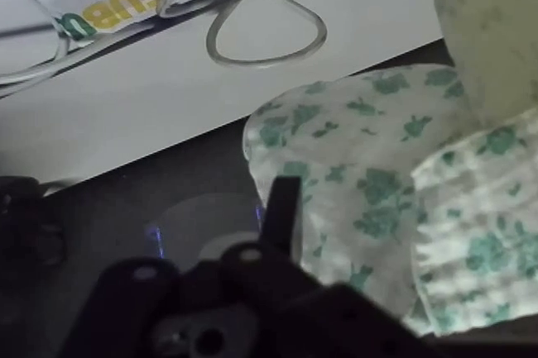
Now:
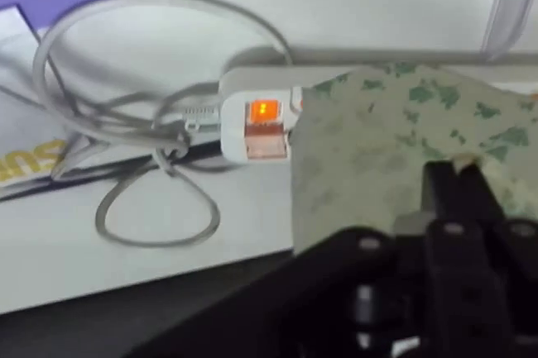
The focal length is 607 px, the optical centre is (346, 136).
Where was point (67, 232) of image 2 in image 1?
[183, 67]
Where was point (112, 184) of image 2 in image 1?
[214, 15]
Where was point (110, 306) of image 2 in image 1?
[231, 140]
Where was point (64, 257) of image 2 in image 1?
[182, 97]
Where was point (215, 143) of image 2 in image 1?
out of view
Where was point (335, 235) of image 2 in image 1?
on the gripper
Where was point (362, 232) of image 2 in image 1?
on the gripper
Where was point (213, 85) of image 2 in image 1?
out of view
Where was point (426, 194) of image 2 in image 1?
on the gripper
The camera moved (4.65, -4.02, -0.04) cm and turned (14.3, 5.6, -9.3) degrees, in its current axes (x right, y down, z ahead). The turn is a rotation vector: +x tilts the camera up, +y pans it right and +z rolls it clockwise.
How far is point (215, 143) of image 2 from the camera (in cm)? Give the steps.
Same point in image 1: out of view, so can't triangulate
Estimated depth ≈ 56.0 cm
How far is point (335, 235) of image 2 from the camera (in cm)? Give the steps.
Same point in image 1: it moves with the camera, so can't triangulate
Estimated depth ≈ 12.3 cm
